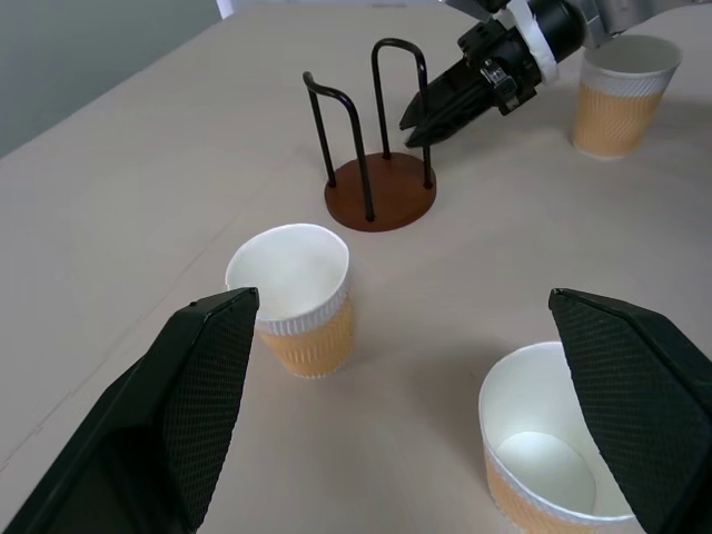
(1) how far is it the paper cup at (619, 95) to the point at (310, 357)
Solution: Estimated: 0.315 m.
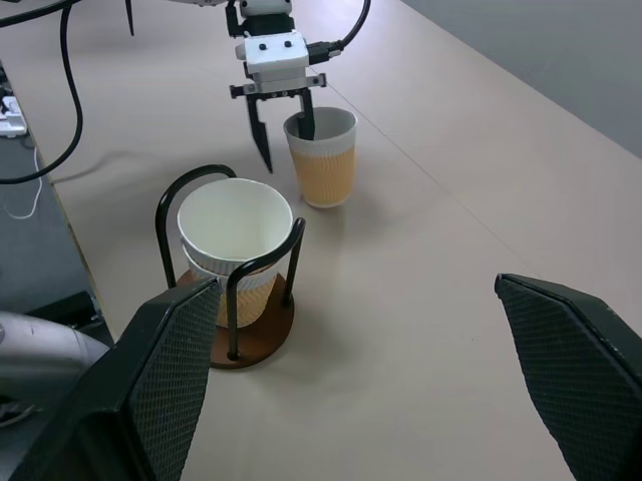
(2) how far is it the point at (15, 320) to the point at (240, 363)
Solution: Estimated: 0.322 m.
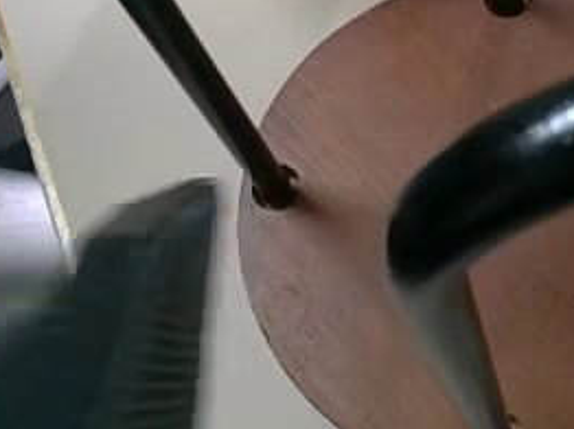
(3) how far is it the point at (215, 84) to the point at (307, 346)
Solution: Estimated: 0.062 m.
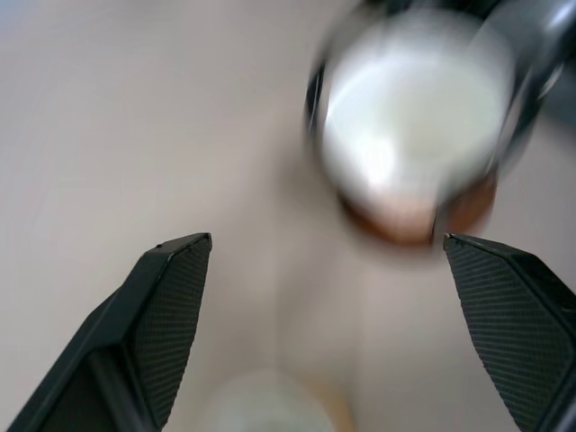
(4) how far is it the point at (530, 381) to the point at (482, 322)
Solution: Estimated: 0.018 m.
